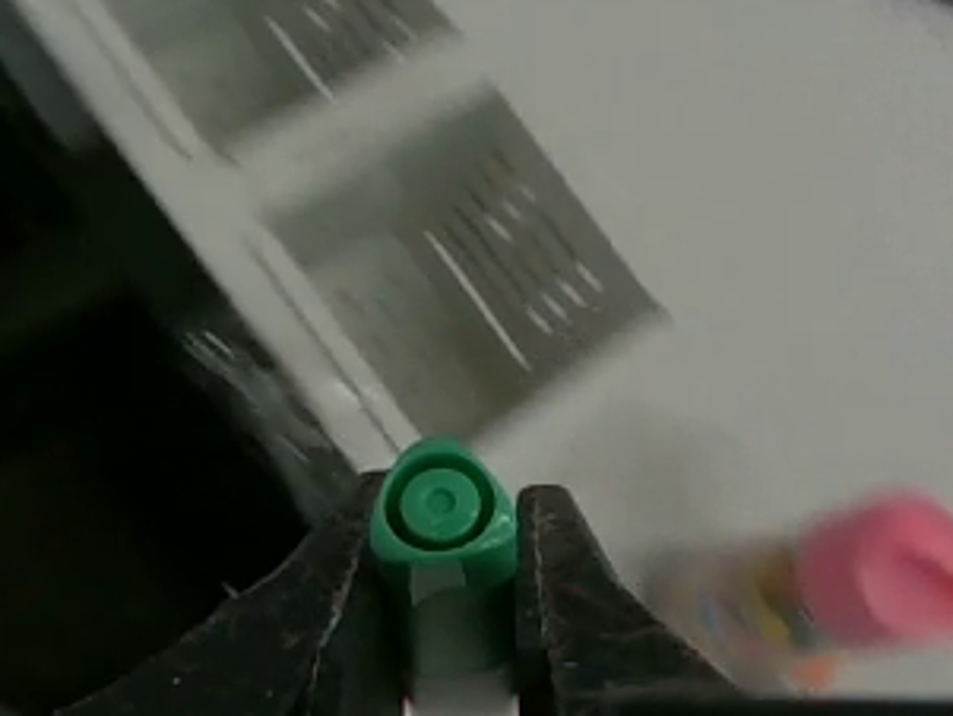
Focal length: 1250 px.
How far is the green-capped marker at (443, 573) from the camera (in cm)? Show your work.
True size ≈ 2.4 cm
Endpoints: (443, 441), (443, 673)
Size in the image = 673 - 441 = 232 px
Depth = focal length * true size / size in the image = 1250 * 2.4 / 232 = 12.9 cm
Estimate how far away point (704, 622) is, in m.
0.404
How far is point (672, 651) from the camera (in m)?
0.092
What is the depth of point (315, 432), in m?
0.281
